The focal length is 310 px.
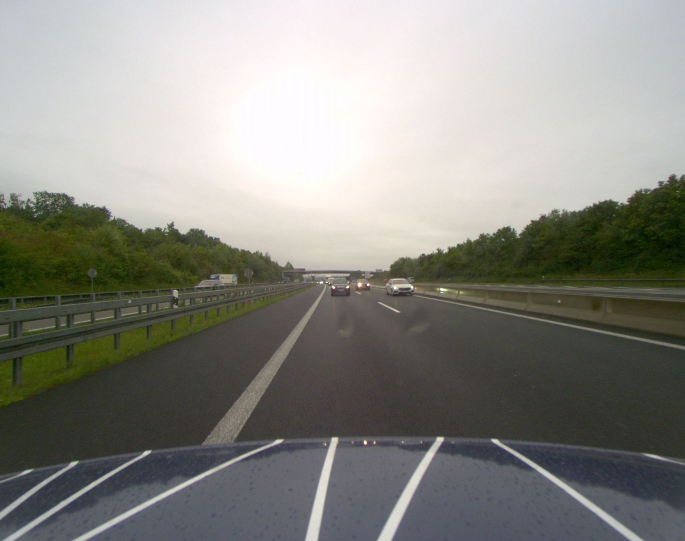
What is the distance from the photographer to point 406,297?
2429 cm

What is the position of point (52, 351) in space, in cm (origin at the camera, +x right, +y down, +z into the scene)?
(-500, 140, 520)

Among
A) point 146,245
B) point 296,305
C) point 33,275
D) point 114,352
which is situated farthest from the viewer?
point 146,245

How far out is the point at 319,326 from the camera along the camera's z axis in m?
10.7

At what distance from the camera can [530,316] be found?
39.0 ft

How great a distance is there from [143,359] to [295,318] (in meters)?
6.80

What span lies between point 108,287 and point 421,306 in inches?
1146

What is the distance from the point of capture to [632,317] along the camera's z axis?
27.1 feet

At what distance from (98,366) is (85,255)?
90.7 feet

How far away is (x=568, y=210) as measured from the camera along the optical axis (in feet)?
186

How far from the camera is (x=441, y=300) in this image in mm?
20414

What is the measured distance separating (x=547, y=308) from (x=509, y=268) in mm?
59299

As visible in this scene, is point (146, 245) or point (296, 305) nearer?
point (296, 305)

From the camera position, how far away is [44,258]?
2449 centimetres

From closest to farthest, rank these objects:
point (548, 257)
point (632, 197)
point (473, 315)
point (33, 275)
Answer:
point (473, 315), point (33, 275), point (632, 197), point (548, 257)

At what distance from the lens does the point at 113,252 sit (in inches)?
1260

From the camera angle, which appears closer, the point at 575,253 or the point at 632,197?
the point at 632,197

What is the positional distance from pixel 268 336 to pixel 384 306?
980 centimetres

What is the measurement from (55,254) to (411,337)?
3108 cm

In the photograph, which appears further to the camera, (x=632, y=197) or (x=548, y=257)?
(x=548, y=257)

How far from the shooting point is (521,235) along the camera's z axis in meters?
63.7

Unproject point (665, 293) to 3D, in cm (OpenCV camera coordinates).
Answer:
(2348, 170, 2325)

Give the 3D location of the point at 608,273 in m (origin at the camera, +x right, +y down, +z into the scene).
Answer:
(36.80, 0.52, 44.27)
